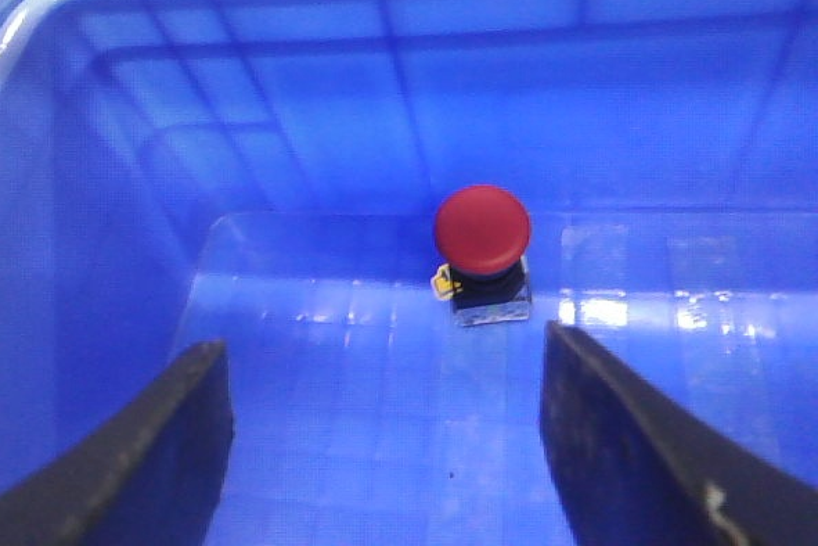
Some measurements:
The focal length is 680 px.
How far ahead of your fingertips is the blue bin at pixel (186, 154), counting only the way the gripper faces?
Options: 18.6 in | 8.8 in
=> 8.8 in
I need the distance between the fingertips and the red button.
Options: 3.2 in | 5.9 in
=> 5.9 in
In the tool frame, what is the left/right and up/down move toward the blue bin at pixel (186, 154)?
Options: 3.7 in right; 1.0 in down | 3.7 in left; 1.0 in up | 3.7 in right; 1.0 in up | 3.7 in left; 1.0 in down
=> 3.7 in left; 1.0 in down
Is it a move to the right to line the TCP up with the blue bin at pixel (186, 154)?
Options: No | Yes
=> No
